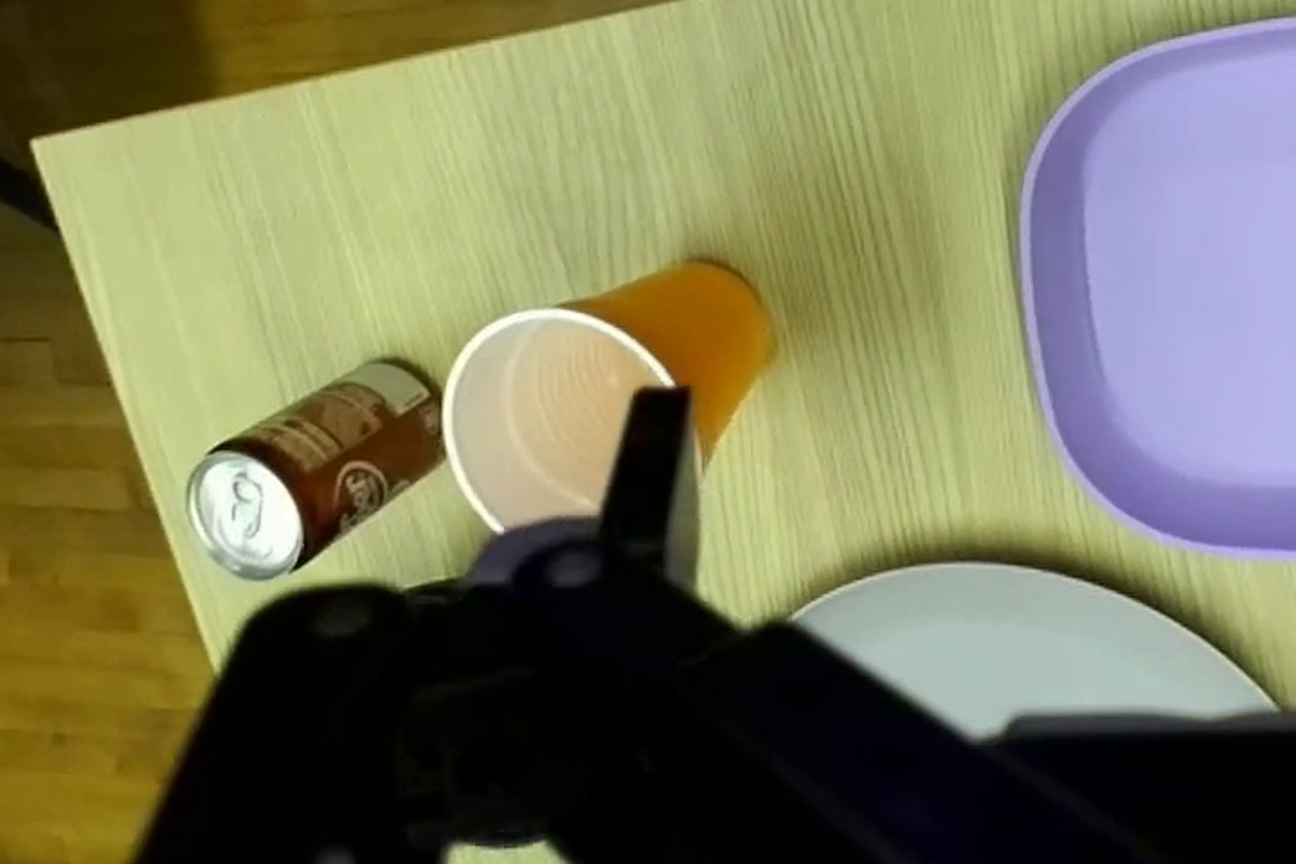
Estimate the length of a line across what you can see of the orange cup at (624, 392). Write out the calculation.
Actual size ≈ 12.8 cm
Edge pixels: (446, 445), (771, 349)
Size in the image = √((771 − 446)² + (445 − 349)²) = 339 px
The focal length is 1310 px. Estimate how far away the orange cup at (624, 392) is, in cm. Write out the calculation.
Depth = focal length × actual size ÷ size in the image = 1310 × 12.8 ÷ 339 = 49.5 cm
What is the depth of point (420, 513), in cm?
60.8
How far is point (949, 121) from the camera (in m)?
0.480
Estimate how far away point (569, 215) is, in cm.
53.9
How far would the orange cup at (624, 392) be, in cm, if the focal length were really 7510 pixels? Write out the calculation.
Depth = focal length × actual size ÷ size in the image = 7510 × 12.8 ÷ 339 = 283.6 cm
